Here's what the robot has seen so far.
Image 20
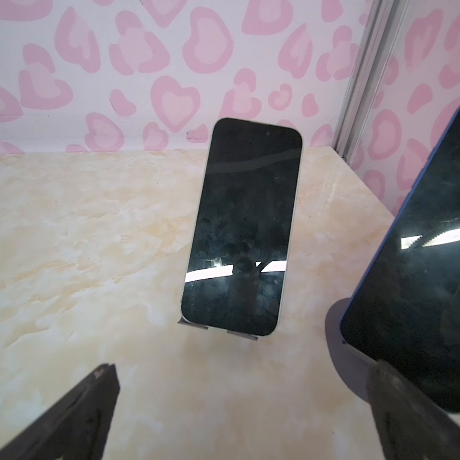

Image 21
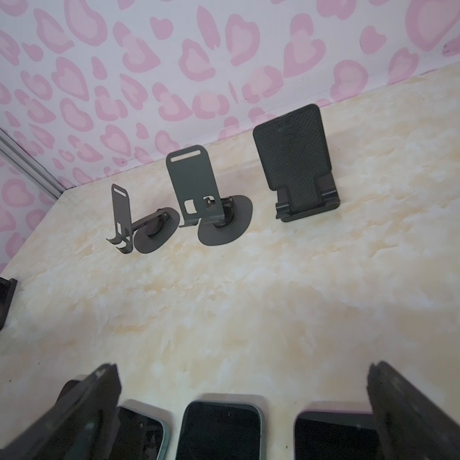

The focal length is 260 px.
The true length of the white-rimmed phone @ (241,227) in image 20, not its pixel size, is 145 mm.
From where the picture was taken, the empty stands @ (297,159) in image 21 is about 269 mm away.
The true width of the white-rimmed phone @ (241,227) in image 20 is 69 mm.
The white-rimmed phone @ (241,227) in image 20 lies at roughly 188 mm from the camera.
